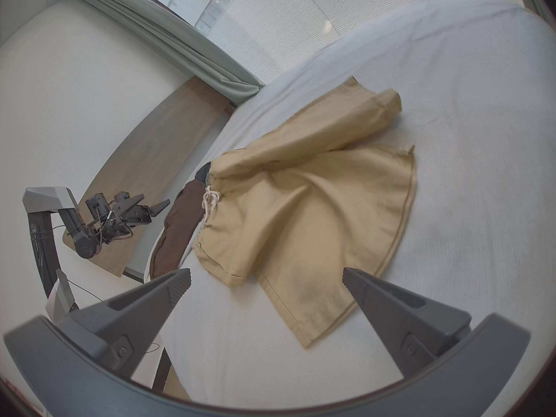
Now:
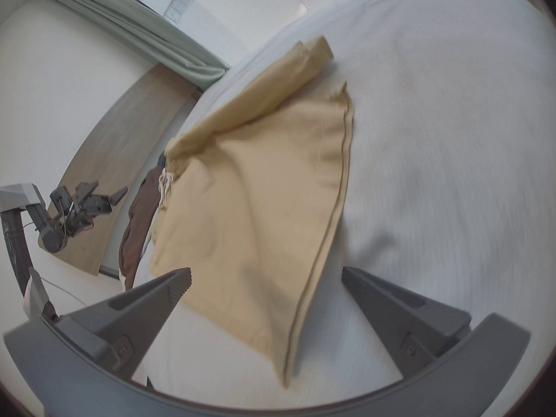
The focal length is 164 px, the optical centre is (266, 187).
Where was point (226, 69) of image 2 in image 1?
[261, 87]
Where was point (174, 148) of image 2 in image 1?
[226, 170]
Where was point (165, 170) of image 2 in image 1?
[209, 188]
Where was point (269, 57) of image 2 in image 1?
[313, 83]
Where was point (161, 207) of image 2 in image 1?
[206, 224]
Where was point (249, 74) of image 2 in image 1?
[292, 98]
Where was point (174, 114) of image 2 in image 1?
[208, 127]
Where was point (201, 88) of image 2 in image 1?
[234, 103]
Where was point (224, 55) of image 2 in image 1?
[255, 70]
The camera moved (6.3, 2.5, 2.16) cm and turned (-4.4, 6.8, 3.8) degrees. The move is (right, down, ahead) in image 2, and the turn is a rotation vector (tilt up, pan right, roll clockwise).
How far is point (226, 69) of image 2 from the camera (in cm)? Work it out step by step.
Match in image 1: (261, 87)
Lens distortion: too large to triangulate
Estimated depth ~ 106.5 cm
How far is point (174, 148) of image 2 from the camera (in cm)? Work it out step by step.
Match in image 1: (226, 170)
Lens distortion: too large to triangulate
Estimated depth ~ 31.1 cm
